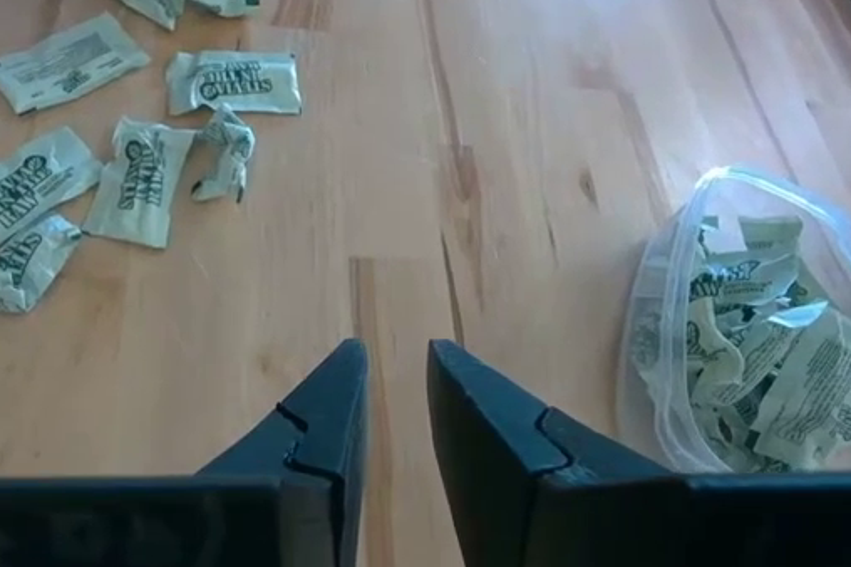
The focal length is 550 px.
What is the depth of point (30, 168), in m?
0.21
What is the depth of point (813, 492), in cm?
3.6
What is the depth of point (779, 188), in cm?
24.1
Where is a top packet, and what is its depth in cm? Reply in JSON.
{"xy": [247, 79], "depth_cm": 25.4}
